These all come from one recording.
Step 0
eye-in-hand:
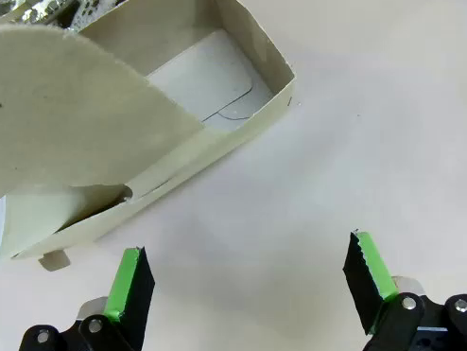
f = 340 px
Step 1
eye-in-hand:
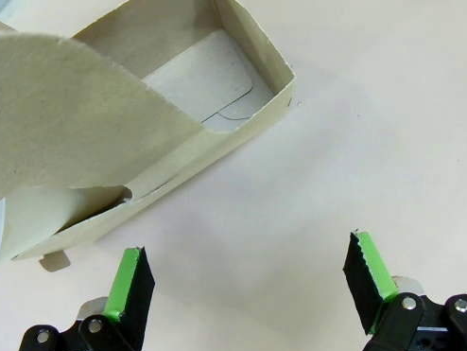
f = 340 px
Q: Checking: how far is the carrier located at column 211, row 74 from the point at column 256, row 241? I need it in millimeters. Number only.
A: 125
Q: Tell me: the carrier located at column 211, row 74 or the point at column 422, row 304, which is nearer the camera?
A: point at column 422, row 304
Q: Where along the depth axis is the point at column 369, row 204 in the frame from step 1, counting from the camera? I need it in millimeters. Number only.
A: 228
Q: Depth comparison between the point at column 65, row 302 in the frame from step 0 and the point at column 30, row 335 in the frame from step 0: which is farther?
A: point at column 65, row 302 in the frame from step 0
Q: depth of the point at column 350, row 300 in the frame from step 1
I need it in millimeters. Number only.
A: 228
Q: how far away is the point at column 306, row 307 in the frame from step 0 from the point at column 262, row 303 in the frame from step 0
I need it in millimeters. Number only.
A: 32
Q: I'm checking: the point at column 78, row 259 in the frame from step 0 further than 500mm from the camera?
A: no
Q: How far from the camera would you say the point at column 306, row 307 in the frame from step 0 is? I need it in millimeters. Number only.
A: 232
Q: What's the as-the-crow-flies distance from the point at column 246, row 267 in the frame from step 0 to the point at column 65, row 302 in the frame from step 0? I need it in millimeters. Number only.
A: 160
